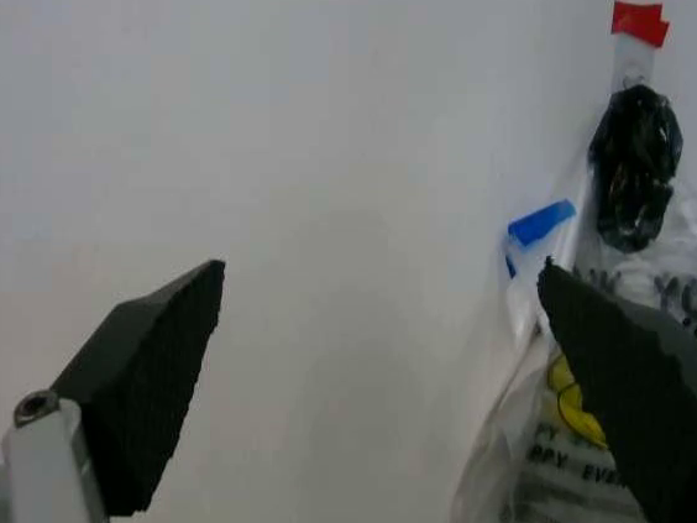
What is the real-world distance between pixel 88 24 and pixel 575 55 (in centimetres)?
56.4

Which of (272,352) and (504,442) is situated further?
(272,352)

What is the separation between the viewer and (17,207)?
0.511 meters

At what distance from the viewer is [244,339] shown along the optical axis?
511mm

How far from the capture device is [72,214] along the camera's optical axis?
50.7cm

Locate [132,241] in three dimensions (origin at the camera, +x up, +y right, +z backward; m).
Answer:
(0.019, -0.271, -0.506)

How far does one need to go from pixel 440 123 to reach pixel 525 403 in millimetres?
252

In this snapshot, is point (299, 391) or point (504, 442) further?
point (299, 391)

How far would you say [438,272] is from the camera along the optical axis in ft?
1.594

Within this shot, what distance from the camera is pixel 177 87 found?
48.1 cm

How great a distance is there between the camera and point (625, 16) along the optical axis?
445 millimetres

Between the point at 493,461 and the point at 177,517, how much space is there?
42.0 cm

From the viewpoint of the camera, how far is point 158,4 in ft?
1.549

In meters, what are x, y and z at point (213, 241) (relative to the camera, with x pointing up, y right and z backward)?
(0.018, -0.166, -0.499)

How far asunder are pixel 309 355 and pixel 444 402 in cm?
17.4

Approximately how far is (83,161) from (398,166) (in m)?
0.389

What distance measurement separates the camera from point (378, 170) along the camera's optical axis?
47.7 cm

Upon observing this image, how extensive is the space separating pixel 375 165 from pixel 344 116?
5.5 cm

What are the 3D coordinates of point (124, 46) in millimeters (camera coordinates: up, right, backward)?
(191, -266, -480)

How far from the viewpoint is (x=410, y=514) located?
520mm
